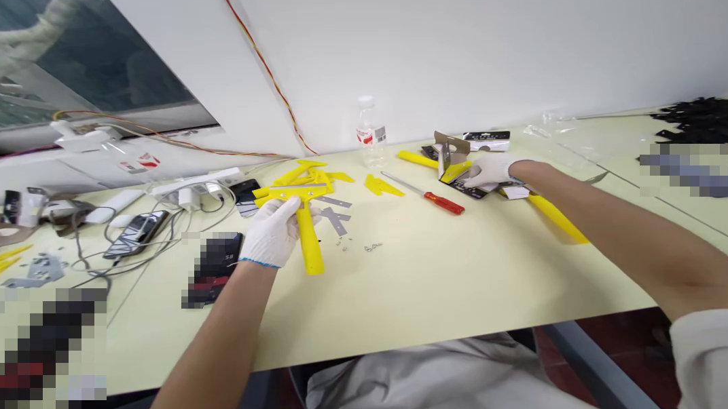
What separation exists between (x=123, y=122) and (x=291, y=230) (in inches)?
27.52

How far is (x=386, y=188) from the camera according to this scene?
0.518m

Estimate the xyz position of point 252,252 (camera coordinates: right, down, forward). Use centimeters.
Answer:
(-14.9, 8.4, 29.5)

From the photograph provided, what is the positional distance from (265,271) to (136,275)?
0.325m

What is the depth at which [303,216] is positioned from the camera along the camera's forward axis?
35.7 cm

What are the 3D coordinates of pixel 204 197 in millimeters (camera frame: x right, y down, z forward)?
(-412, -25, 561)

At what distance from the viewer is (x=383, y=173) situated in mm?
559

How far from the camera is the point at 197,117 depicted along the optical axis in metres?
0.606

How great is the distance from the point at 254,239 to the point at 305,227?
0.076 m

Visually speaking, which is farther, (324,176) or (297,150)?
(297,150)

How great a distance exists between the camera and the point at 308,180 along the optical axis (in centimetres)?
54.8

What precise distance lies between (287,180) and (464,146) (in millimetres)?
474

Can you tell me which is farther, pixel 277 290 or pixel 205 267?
pixel 205 267

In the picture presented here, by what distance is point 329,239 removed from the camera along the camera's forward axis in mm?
435

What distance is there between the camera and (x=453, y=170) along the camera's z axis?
20.47 inches

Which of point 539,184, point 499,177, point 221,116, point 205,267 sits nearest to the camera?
point 539,184

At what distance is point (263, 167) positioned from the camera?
0.627 m

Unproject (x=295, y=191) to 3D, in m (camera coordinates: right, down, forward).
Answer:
(-0.115, -0.030, 0.361)

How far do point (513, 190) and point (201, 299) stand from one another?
0.631 m

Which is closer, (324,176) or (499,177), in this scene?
(499,177)

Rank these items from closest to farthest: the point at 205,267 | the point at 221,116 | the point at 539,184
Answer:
the point at 539,184
the point at 205,267
the point at 221,116

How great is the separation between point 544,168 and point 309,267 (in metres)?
0.418

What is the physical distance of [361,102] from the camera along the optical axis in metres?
0.423
